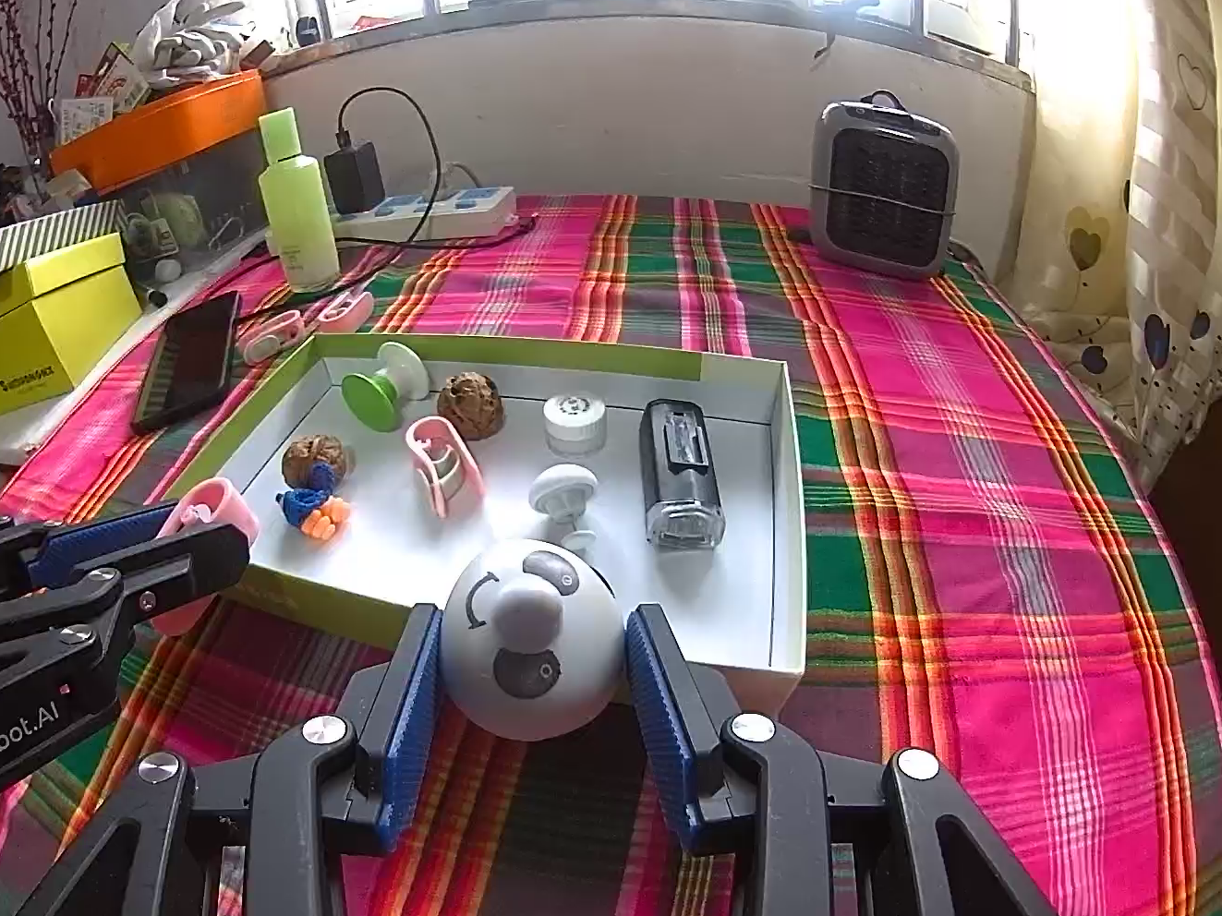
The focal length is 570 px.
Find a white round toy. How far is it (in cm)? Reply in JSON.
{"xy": [532, 623], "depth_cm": 10.6}
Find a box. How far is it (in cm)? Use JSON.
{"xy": [731, 602], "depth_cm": 18.5}
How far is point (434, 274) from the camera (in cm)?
40.3
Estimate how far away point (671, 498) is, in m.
0.196
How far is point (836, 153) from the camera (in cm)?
32.1
